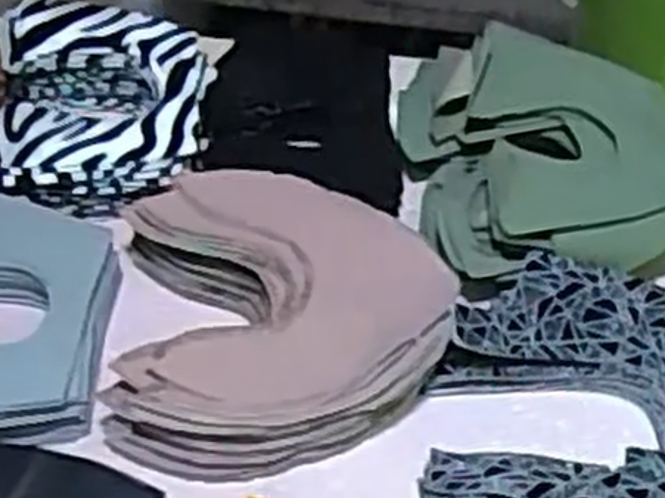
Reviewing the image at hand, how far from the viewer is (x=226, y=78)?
80.3 centimetres

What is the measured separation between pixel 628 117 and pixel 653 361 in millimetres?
167

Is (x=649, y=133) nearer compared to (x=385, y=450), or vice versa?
(x=385, y=450)

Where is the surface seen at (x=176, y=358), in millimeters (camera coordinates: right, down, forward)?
(-82, 58, 613)

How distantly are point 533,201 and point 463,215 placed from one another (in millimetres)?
42

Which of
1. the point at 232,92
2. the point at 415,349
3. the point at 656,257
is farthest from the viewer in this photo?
the point at 232,92

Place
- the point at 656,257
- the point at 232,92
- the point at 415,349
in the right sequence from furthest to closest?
the point at 232,92, the point at 656,257, the point at 415,349

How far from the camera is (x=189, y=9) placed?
914 mm

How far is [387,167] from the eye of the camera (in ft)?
2.57

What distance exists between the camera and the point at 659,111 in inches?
30.73

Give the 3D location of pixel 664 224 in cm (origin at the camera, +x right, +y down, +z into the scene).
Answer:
(20.0, -1.5, 72.0)

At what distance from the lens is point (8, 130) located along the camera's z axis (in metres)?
0.71

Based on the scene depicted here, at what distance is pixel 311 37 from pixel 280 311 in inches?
12.51

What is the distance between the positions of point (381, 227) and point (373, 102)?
14.5 cm

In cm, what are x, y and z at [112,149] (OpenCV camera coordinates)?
(-13.5, -6.1, 71.1)

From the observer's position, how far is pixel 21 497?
22.66 inches

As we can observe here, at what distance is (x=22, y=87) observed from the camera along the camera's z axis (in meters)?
0.78

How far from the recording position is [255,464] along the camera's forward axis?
2.053 ft

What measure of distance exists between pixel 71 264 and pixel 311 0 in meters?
0.36

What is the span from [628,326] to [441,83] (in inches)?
7.91

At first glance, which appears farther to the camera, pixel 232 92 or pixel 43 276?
pixel 232 92

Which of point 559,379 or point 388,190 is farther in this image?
point 388,190

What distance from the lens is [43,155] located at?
2.291ft
